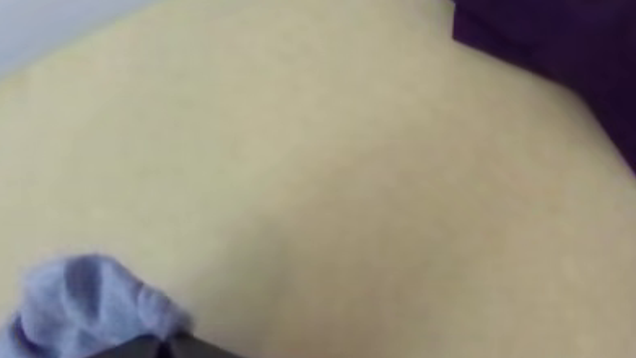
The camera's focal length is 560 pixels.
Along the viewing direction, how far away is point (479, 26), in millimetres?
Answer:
Around 318 mm.
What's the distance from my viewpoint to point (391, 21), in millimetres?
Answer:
354 mm, roughly.
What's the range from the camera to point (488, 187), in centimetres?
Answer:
29.5 cm or so.
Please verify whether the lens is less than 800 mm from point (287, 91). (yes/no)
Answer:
Yes
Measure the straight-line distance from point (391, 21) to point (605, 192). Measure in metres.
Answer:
About 0.171 m, straight-line.
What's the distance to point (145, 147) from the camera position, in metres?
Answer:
It's 0.353 m away.
